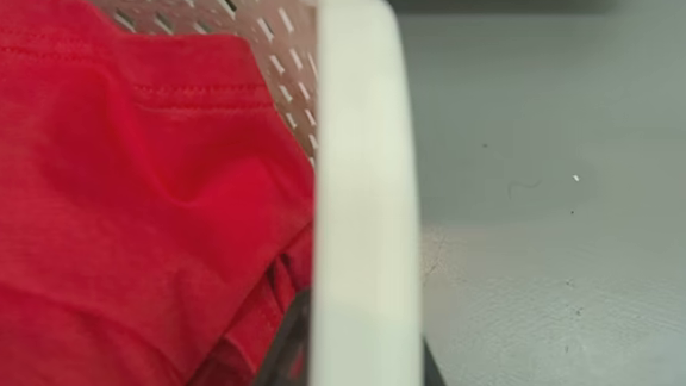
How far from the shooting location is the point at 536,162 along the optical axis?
223 mm

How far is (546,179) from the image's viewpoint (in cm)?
22.1

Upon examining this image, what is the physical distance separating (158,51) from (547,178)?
0.464 ft

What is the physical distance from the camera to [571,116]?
226 millimetres

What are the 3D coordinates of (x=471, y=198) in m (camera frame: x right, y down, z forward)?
(0.049, 0.002, 0.223)

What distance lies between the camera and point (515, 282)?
21.1cm

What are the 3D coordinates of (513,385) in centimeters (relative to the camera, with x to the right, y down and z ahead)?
(6.1, 6.8, 19.9)

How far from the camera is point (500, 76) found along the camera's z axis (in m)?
0.236

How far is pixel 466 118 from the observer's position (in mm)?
233

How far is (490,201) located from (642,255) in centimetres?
5.8

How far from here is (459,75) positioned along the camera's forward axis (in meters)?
0.239

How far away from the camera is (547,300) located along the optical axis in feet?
0.679

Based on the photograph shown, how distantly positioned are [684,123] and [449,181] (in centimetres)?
8.9

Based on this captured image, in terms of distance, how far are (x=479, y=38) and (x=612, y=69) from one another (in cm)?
5.2

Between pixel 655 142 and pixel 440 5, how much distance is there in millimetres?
100

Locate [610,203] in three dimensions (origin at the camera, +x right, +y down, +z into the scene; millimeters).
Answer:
(99, 3, 214)

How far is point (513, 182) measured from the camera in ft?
0.729
